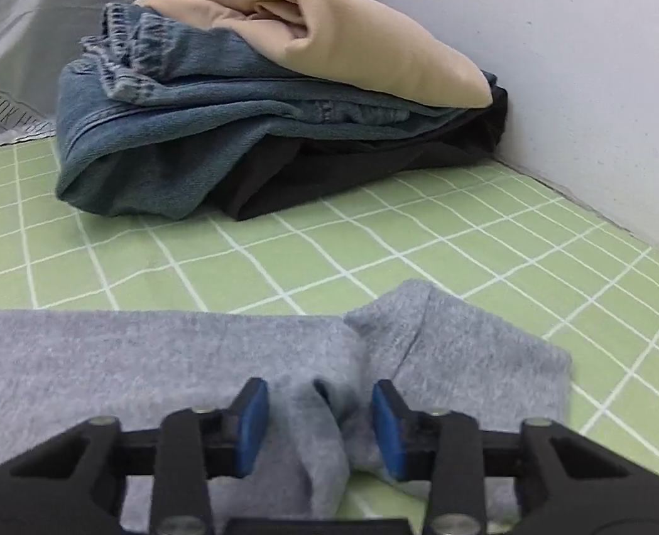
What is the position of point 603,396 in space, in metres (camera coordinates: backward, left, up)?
(-0.183, -0.126, -0.059)

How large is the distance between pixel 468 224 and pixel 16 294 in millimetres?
281

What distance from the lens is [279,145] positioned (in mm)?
279

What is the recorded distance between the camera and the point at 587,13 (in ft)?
1.010

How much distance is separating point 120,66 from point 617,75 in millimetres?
366

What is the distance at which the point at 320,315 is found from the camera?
208 millimetres

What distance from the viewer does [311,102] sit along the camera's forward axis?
0.949 ft

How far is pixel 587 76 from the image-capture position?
0.331m

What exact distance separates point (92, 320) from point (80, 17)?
1.164ft

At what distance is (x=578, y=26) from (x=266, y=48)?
0.269m

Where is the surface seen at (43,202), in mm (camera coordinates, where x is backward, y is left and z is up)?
(-284, 201, 47)

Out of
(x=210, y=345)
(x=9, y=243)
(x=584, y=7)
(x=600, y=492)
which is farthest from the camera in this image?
(x=584, y=7)

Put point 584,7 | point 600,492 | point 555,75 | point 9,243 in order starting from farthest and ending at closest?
point 555,75, point 584,7, point 9,243, point 600,492

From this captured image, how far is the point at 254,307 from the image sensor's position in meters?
0.214

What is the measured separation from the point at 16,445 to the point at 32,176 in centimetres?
26.5

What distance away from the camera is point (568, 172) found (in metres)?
0.377

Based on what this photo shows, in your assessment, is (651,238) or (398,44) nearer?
(398,44)

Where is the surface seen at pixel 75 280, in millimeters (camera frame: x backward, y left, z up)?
(-217, 131, -6)

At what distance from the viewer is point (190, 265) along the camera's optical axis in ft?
0.773

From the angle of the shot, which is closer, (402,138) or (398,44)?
(398,44)

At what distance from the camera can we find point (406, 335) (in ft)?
0.625

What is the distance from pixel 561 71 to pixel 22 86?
51.6 centimetres

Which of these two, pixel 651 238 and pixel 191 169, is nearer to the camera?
pixel 191 169
